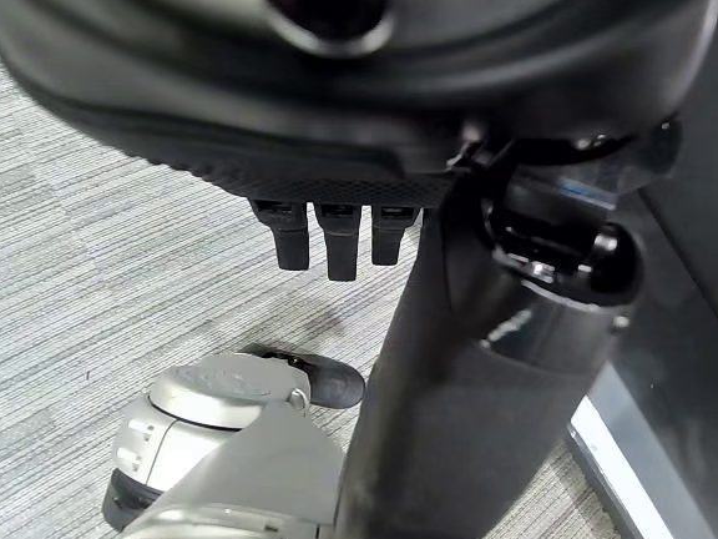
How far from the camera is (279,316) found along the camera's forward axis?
597 mm

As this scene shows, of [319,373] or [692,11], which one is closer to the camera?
[692,11]

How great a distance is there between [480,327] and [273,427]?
0.519 feet

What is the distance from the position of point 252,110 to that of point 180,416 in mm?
224

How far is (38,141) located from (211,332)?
14.61 inches

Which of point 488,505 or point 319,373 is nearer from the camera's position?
point 488,505

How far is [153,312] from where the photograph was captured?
0.57 meters

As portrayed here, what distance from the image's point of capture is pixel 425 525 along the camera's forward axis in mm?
82

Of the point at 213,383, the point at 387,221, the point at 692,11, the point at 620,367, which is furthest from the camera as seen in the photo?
the point at 620,367

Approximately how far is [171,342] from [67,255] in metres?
0.19

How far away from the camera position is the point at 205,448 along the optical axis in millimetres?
216

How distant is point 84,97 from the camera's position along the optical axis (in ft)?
0.17

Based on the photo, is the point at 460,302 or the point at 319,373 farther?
the point at 319,373

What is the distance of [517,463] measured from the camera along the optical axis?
0.227 ft

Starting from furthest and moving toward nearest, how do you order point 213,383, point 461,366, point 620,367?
point 620,367
point 213,383
point 461,366

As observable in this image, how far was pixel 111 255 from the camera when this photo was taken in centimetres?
57.5

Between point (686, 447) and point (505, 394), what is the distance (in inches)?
26.36

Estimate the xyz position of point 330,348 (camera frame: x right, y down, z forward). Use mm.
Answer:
(-43, 125, 602)

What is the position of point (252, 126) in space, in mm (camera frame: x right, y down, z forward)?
(-15, -20, 55)

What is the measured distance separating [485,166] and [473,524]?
0.241 feet

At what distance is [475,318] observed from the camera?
2.34 inches

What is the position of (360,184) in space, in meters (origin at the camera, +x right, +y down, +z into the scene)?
(0.001, -0.018, 0.082)

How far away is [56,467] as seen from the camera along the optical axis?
52.4 centimetres
